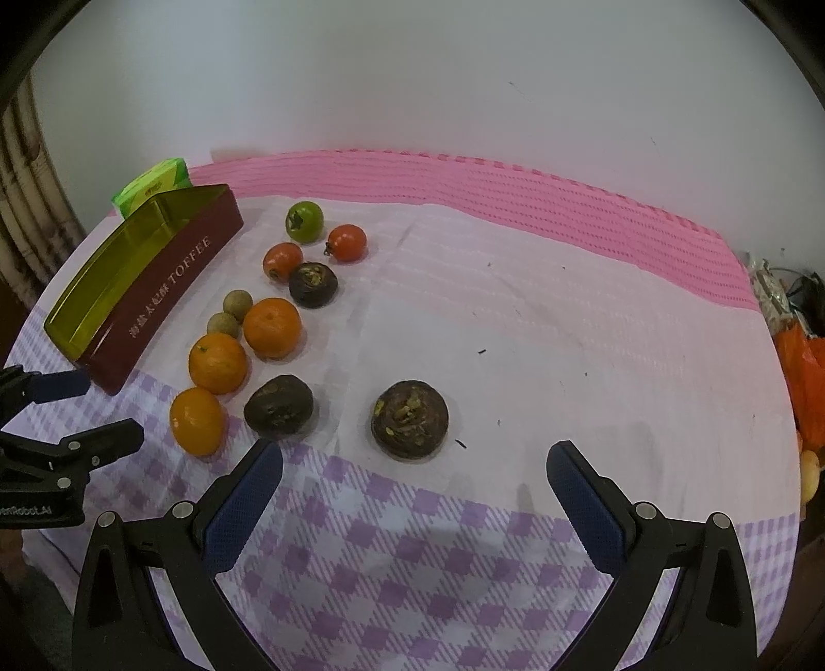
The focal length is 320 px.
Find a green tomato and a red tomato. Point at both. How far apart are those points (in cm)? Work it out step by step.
Green tomato: at (304, 218), depth ~ 24.8 cm
Red tomato: at (348, 241), depth ~ 23.8 cm
Gap across the image ~ 5.1 cm
Depth gap = 24.8 - 23.8 = 1.0 cm
Distance = sqrt(gap across the image**2 + depth gap**2) = sqrt(5.1**2 + 1.0**2) = 5.2 cm
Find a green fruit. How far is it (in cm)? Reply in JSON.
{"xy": [221, 322], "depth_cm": 19.2}
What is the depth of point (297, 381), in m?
0.169
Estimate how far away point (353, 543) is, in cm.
13.8
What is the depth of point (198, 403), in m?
0.150
